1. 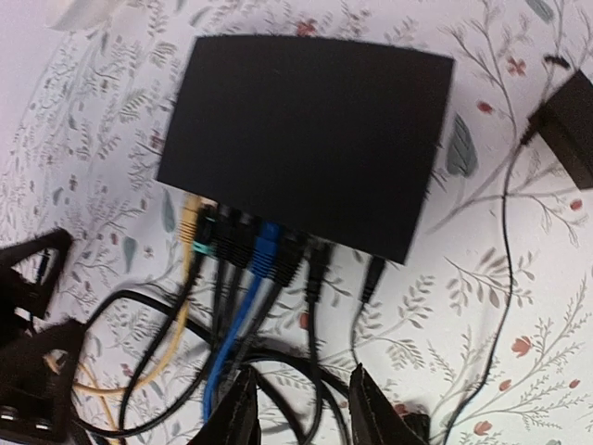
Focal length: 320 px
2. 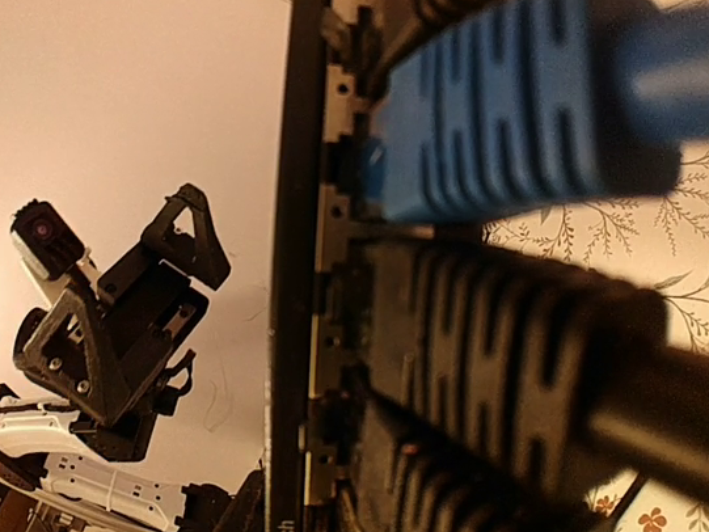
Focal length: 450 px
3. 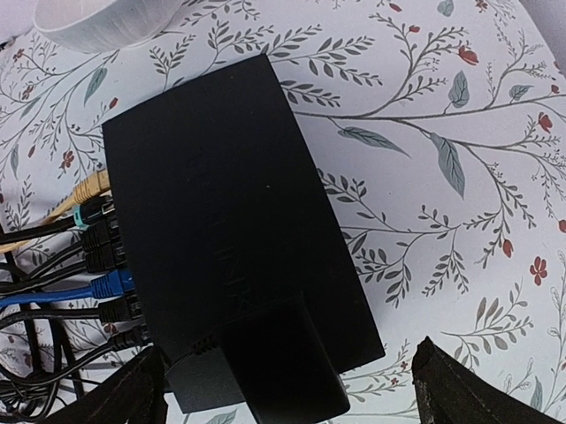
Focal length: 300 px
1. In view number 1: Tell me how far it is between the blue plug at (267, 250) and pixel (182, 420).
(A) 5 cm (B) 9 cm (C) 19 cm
C
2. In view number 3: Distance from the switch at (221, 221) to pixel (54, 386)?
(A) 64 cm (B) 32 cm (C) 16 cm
C
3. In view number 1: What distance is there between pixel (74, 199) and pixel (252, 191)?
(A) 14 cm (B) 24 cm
B
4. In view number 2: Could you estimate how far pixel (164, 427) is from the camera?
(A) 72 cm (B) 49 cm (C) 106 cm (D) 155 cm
A
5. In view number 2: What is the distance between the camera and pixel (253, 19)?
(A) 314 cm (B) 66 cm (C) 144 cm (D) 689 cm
B
